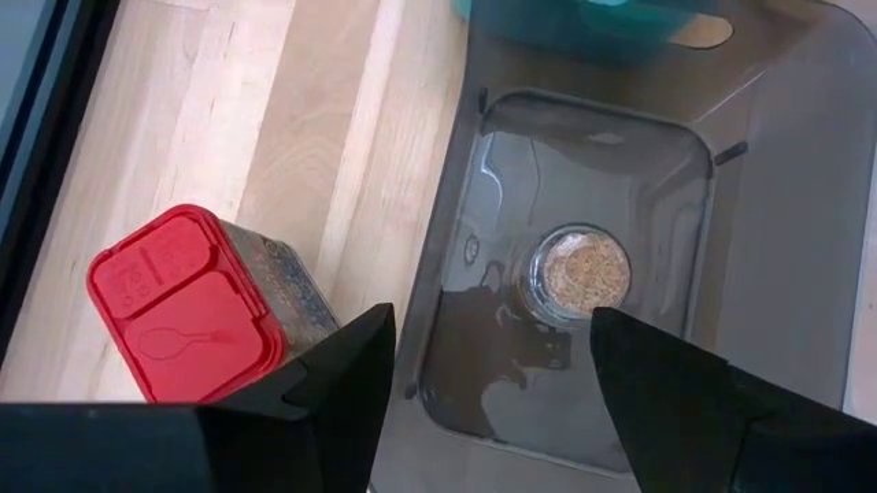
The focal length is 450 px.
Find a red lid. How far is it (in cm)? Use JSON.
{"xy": [193, 323], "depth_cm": 14.2}
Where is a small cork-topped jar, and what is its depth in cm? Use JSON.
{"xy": [573, 280], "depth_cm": 15.8}
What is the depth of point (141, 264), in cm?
14.5
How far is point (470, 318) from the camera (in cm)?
22.1
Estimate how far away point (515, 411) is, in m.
0.214
